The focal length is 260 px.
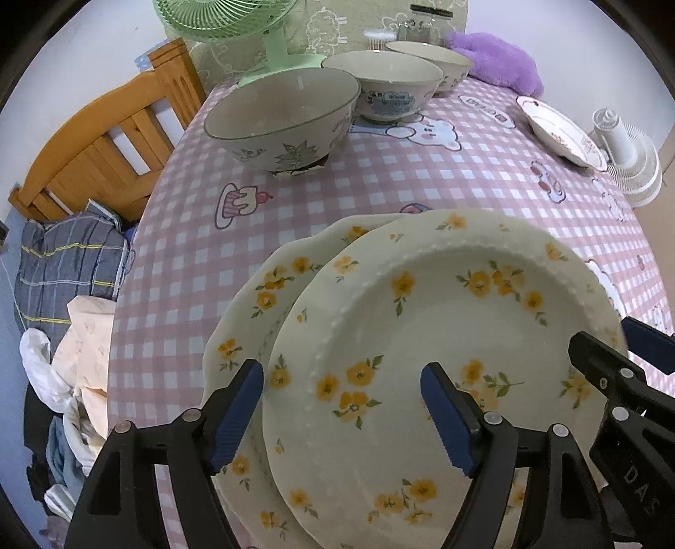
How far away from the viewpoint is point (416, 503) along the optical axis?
0.099m

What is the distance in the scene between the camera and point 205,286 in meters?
0.172

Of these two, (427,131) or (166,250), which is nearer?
(166,250)

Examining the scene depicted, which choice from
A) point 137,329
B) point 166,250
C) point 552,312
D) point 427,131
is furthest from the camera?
point 427,131

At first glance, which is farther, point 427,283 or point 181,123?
point 181,123

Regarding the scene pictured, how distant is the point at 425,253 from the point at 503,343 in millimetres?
69

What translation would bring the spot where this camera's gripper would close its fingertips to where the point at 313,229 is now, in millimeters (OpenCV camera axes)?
(-20, -83, 54)

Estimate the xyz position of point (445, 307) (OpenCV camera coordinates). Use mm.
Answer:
(56, 7, 131)

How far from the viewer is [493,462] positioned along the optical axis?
0.050 meters

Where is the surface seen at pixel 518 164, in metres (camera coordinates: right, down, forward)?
(0.199, -0.146, 0.212)

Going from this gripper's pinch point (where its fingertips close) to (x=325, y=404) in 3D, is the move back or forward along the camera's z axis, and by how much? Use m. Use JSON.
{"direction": "back", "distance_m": 0.021}

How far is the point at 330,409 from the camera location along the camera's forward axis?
0.111 metres

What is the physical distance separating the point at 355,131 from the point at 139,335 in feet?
0.913

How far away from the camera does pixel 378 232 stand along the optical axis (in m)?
0.127

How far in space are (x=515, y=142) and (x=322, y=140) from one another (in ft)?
0.850

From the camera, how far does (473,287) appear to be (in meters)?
0.127

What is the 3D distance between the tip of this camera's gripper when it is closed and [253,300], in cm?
5.6

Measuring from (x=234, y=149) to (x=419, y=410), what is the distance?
0.642 feet

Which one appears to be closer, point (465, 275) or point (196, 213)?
point (465, 275)

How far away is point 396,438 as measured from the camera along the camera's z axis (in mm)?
115

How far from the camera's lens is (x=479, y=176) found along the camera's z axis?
0.663ft

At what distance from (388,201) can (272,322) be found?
0.127 m

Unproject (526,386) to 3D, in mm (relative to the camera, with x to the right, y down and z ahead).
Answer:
(105, 51, 112)

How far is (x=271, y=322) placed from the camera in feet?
0.449

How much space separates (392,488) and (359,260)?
0.118 metres

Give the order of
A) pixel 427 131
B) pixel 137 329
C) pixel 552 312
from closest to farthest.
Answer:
pixel 552 312, pixel 137 329, pixel 427 131

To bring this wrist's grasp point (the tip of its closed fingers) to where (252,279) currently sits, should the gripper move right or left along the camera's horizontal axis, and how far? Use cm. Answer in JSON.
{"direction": "left", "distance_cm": 4.7}
